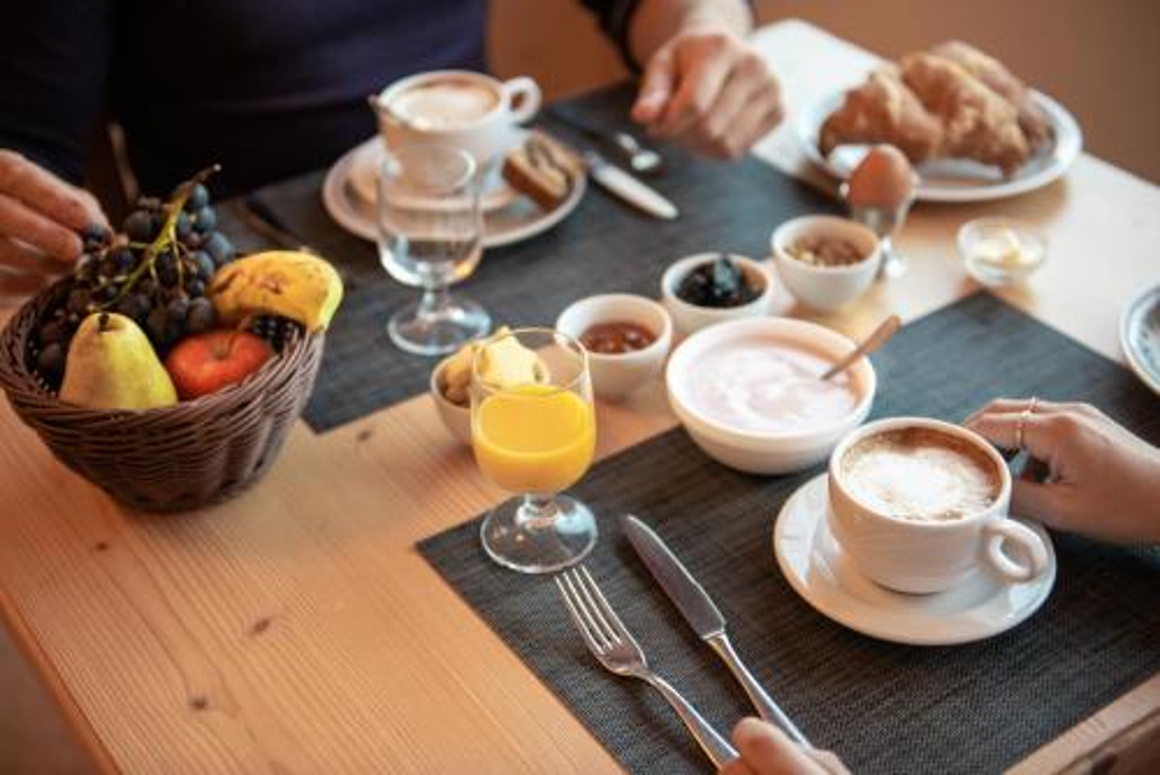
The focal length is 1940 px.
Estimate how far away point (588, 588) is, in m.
1.028
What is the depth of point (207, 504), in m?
1.084
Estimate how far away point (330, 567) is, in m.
1.045
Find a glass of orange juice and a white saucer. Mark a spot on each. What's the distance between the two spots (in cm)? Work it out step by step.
Glass of orange juice: pixel (534, 446), depth ≈ 103.3 cm
White saucer: pixel (894, 606), depth ≈ 99.2 cm
Offset in the image plane ≈ 20.1 cm
Depth offset = 103.3 - 99.2 = 4.1 cm
Distance = √(offset in the image plane² + depth offset²) = √(20.1² + 4.1²) = 20.5 cm
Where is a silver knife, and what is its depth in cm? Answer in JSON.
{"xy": [701, 618], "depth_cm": 99.9}
